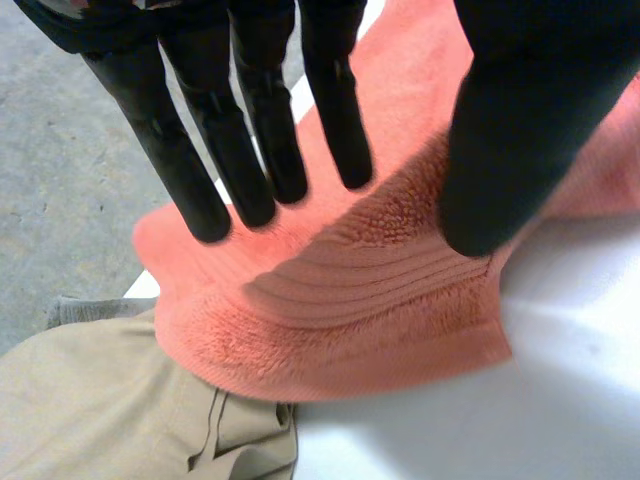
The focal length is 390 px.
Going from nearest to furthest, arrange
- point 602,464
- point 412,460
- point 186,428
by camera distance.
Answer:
point 602,464, point 412,460, point 186,428

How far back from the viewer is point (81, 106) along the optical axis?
0.519 meters

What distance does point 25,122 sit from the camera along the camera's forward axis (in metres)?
0.490

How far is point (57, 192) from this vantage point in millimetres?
518

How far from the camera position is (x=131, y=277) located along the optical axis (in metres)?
0.581

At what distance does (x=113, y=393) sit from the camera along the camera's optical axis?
23.0cm

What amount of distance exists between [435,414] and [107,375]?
0.648ft

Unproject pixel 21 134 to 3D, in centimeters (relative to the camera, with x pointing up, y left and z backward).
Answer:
(13.7, 37.8, -49.0)

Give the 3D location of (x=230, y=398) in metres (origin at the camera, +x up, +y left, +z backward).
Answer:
(-0.078, 0.046, -0.198)

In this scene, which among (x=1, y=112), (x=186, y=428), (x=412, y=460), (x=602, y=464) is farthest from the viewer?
(x=1, y=112)

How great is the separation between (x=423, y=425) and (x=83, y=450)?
0.589 ft

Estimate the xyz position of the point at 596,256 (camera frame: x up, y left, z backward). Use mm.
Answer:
(-5, -104, -147)

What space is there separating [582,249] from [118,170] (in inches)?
22.40

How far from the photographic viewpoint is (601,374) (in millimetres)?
123

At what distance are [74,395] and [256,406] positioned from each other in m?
0.129

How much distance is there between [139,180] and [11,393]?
1.215ft

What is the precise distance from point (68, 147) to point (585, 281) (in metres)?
0.590

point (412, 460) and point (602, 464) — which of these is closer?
point (602, 464)

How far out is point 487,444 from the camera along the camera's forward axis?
0.434ft

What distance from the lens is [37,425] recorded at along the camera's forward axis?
0.755 feet

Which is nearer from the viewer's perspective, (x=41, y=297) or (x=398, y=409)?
(x=398, y=409)

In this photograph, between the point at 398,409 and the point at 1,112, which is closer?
the point at 398,409

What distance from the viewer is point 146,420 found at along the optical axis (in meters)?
0.213
